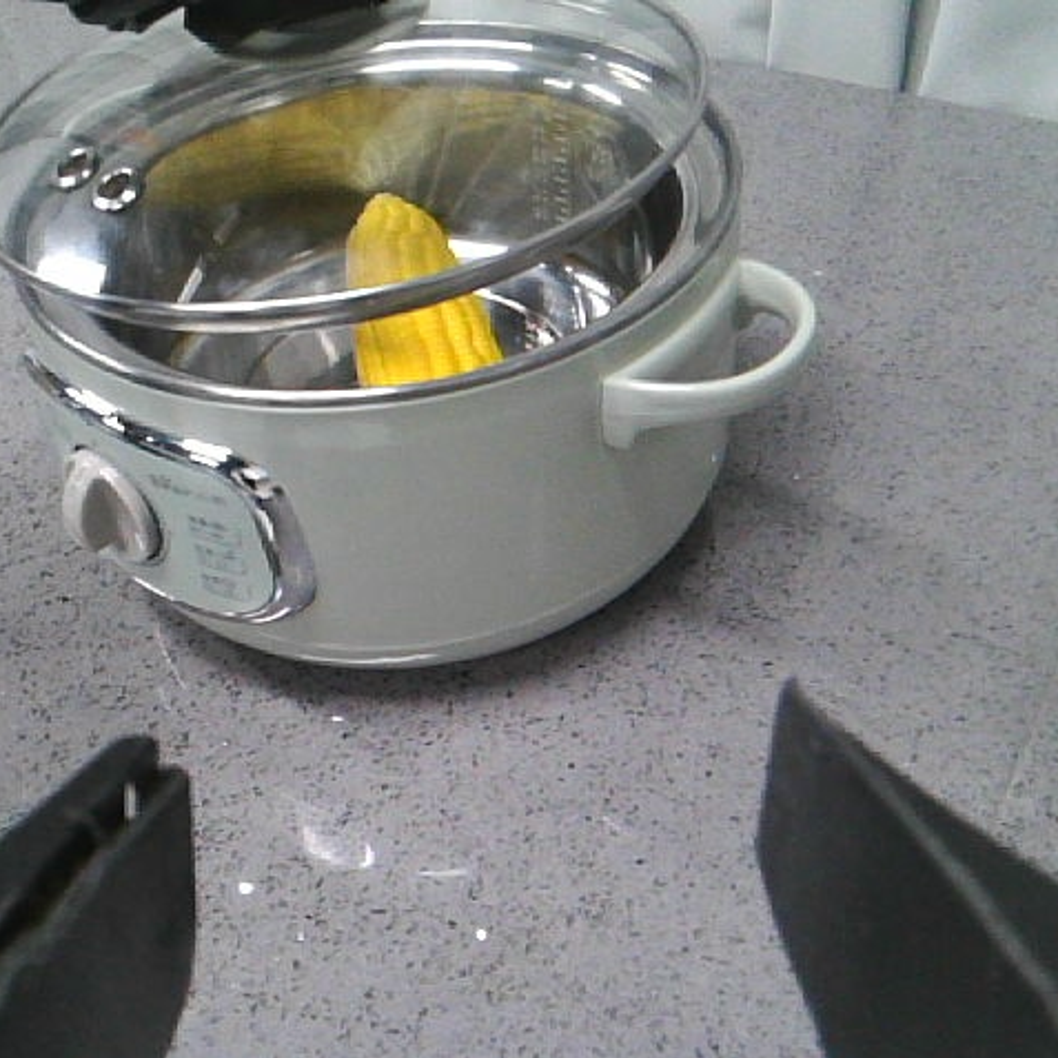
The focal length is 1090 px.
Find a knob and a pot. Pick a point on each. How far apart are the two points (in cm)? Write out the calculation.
Knob: pixel (107, 515), depth ≈ 32.9 cm
Pot: pixel (329, 520), depth ≈ 30.8 cm
Difference across the image ≈ 6.9 cm
Depth difference = 32.9 - 30.8 = 2.1 cm
Total distance = sqrt(difference across the image^2 + depth difference^2) = sqrt(6.9^2 + 2.1^2) = 7.2 cm
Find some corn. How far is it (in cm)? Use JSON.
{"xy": [398, 242], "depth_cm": 40.9}
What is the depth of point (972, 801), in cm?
33.4
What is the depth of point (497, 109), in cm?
44.0
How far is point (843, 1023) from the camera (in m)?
0.096
